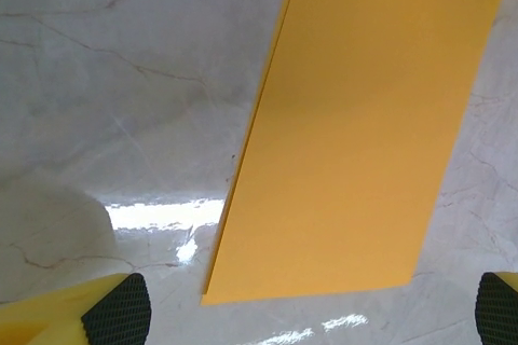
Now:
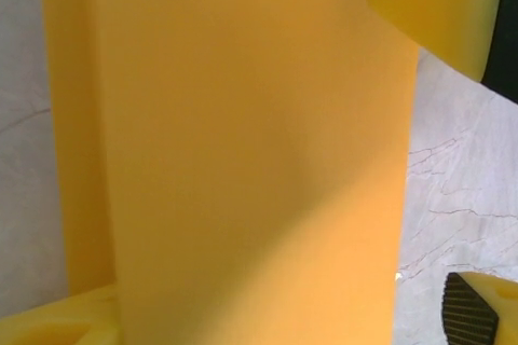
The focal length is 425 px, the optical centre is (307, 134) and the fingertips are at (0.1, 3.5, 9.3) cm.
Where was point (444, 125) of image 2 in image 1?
[495, 83]
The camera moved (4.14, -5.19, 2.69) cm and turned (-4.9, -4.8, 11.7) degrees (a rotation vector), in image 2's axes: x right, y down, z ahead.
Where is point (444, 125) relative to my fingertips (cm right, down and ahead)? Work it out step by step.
In image 1: (495, 83)
Lens distortion: small
Without the rotation = (495, 83) rotated by (4.9, 4.8, -11.7) degrees = (524, 0)
Disparity in y = 0 - 125 = -125 px
Pixels from centre = 0 - 134 = -134 px
Depth = (focal length * move down - pixels from centre * move ahead) / disparity = (425 * (-5.19) - (-134) * 2.69) / (-125) = (-2205.75 - (-360.46)) / (-125) = -1845.29 / (-125) = 14.8 cm
Right of the camera = (x - centre x) * depth / focal length = (444 - 307) * 14.8 / 425 = 4.8 cm
Down from the camera = (y - centre y) * depth / focal length = (125 - 134) * 14.8 / 425 = -0.3 cm
From the fingertips = (right, down, depth) - fingertips = (4.8, -0.3, 14.8) - (0.1, 3.5, 9.3) = (4.7, -3.8, 5.5) cm
Is that point where the fingertips would close? no
